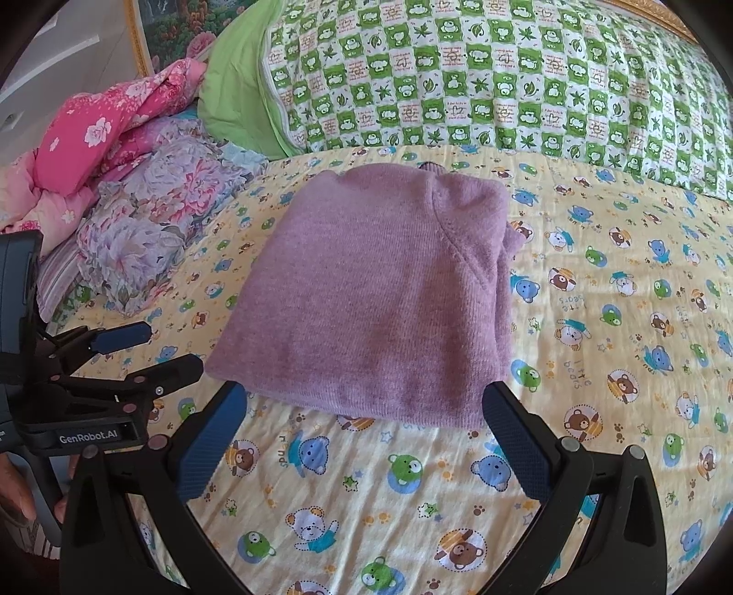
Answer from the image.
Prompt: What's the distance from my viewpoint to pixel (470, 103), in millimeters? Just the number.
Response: 338

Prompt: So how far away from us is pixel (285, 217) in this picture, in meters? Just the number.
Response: 0.272

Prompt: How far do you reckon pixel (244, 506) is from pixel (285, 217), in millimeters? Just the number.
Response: 263

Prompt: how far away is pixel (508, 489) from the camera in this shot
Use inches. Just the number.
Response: 5.1

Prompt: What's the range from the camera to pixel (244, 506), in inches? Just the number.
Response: 5.8

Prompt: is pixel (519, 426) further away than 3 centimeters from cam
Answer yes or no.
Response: yes

